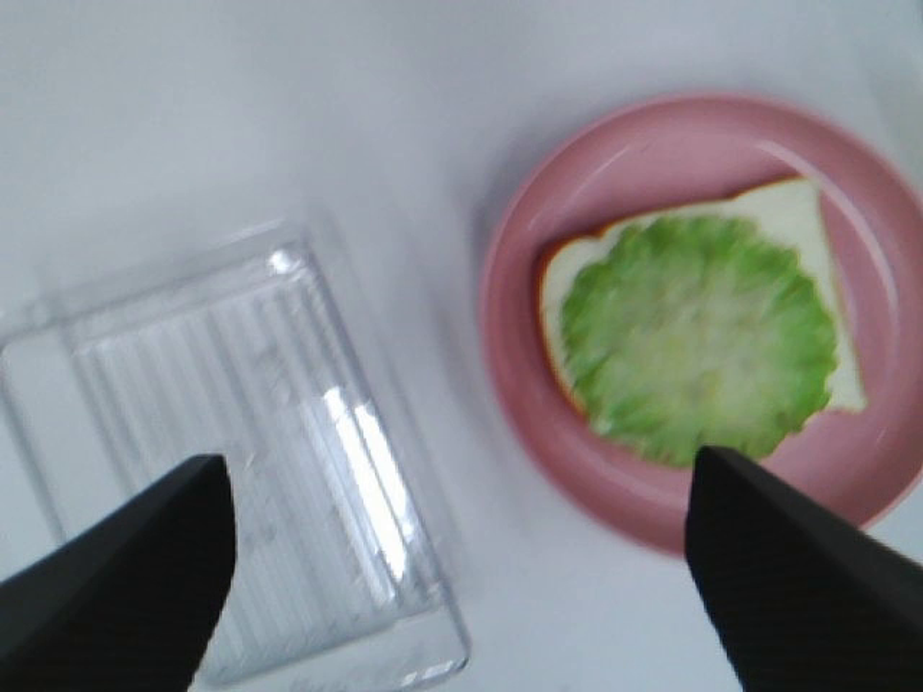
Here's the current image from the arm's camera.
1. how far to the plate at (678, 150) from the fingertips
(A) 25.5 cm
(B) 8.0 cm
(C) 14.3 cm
(A) 25.5 cm
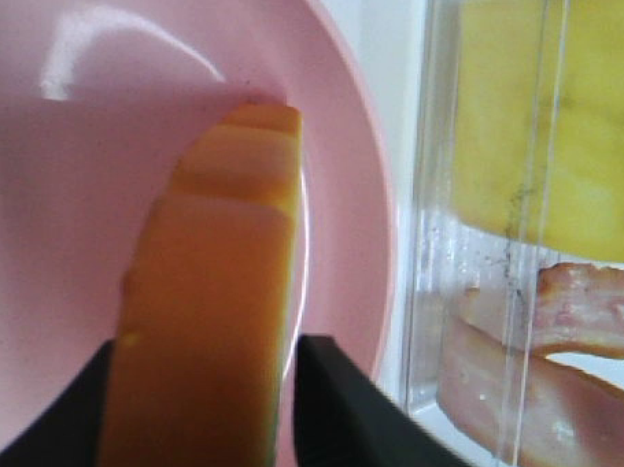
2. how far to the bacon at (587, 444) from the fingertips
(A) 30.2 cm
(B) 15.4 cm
(B) 15.4 cm
